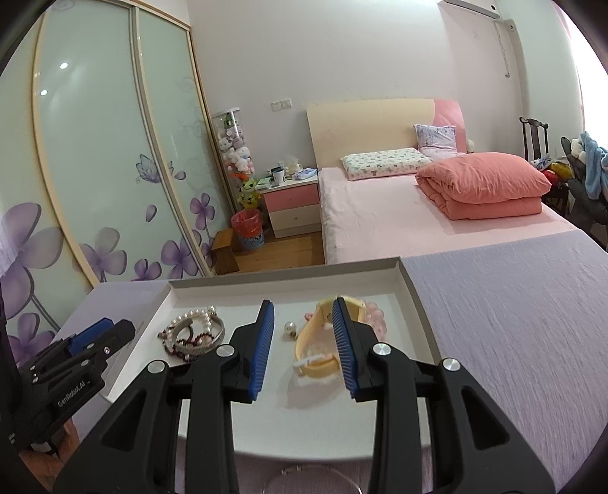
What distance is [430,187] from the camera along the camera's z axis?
118.2 cm

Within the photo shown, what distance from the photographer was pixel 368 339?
0.260 feet

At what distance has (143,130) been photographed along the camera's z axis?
3.396ft

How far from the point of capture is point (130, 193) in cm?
96.5

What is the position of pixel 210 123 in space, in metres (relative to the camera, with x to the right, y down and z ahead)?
(-0.850, -1.127, 1.805)

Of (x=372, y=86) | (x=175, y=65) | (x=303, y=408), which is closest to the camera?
(x=303, y=408)

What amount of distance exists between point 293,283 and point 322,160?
5.993ft

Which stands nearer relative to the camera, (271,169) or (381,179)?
(381,179)

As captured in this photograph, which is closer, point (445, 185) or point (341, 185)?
point (445, 185)

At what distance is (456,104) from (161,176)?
2527mm

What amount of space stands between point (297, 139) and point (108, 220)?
1627mm

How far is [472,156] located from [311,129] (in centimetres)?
130.7

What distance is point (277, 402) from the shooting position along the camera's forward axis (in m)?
0.17

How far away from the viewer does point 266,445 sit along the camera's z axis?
0.13 meters

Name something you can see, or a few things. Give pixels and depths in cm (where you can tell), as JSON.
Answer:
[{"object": "yellow watch", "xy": [317, 341], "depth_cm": 21.6}, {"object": "thin wire ring", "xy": [315, 477]}, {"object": "pearl earring", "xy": [289, 327], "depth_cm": 24.2}, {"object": "tray", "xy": [284, 276], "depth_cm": 28.6}]

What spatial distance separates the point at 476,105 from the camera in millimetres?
1553

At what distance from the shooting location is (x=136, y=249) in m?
0.98

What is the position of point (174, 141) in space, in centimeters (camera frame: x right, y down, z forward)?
(-89.9, -73.5, 133.1)
